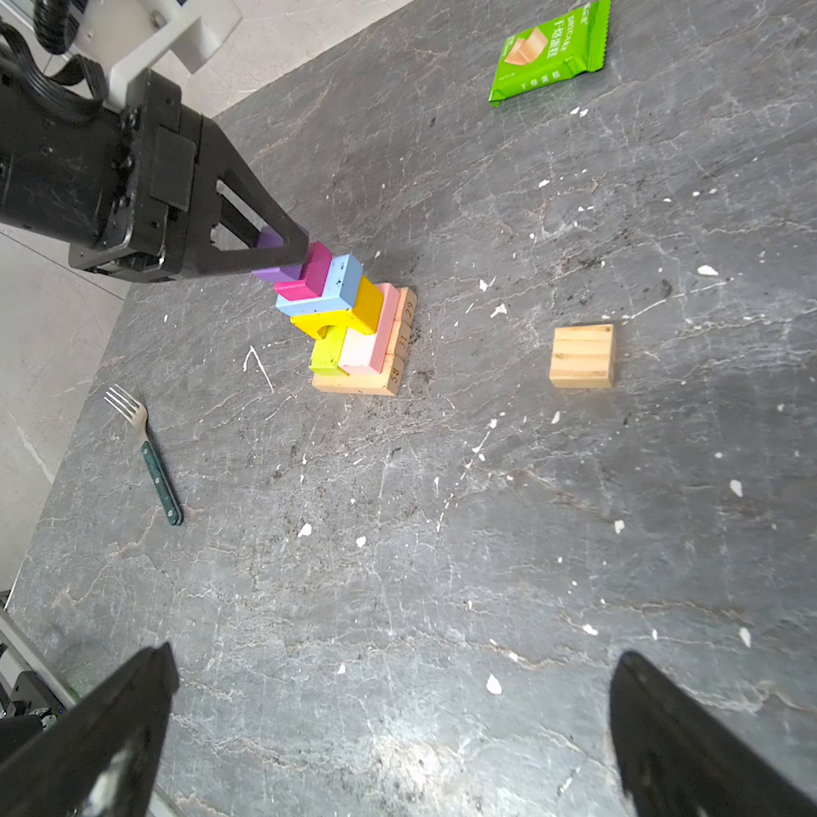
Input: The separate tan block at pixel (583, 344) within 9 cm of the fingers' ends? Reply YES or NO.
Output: NO
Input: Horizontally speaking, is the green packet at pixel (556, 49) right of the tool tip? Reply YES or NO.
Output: YES
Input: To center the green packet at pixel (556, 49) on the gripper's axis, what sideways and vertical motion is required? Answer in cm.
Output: 12.1 cm to the right, then 15.5 cm up
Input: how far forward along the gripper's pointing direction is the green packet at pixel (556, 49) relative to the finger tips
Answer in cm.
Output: 33.0 cm
